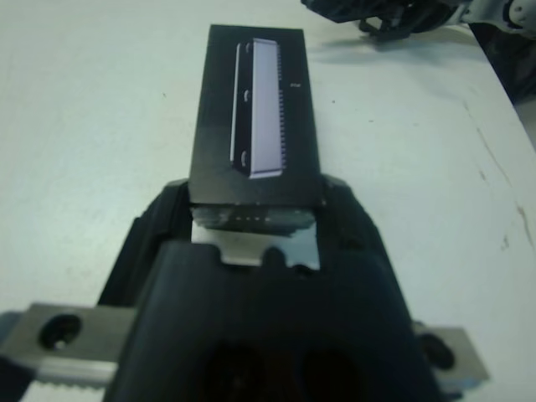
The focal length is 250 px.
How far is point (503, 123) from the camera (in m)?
0.196
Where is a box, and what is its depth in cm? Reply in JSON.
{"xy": [255, 180], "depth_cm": 10.1}
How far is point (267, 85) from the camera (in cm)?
12.4
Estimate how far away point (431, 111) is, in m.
0.196
